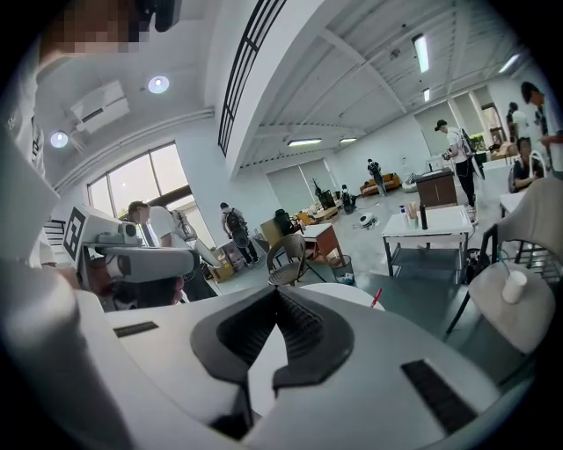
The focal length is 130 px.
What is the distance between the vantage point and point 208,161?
3777mm

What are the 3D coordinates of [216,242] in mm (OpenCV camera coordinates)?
(-1910, 646, 3803)

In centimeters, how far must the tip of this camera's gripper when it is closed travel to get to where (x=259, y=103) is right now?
210.8

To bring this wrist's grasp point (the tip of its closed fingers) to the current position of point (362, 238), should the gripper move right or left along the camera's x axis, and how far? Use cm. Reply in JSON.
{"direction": "right", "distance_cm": 179.2}

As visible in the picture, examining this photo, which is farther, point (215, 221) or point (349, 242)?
point (215, 221)

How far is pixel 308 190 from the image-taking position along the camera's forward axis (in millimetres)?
5460

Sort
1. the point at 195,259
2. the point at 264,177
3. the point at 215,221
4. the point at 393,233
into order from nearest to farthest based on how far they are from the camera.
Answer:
the point at 195,259 → the point at 393,233 → the point at 215,221 → the point at 264,177

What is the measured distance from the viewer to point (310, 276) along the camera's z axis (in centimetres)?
178.4

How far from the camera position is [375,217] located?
3.030m

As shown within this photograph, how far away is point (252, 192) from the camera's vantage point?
14.309ft

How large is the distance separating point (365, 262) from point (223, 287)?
9.334 feet

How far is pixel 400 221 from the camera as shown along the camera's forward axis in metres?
0.960

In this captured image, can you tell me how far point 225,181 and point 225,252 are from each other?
2253 mm

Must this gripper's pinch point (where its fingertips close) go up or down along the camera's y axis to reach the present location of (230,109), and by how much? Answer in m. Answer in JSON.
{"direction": "up", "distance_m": 2.601}

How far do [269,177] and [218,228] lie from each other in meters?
2.544

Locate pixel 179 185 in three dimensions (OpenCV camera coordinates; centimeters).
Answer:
(-316.7, -112.4, 356.9)

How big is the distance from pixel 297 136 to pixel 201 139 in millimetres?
3197

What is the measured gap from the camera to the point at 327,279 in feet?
5.080

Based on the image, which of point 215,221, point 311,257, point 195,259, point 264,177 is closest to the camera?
point 195,259

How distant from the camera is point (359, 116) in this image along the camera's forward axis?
308.3 centimetres

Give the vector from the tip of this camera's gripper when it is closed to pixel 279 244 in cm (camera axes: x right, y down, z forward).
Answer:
(0.7, 24.2, 151.8)

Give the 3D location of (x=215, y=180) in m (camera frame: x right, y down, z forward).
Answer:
(-2.038, -1.289, 3.868)

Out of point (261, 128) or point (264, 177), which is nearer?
point (261, 128)

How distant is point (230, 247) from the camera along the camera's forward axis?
337.5 cm

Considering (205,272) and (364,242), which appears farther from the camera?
(205,272)

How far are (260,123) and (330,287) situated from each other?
2918mm

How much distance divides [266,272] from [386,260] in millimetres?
2161
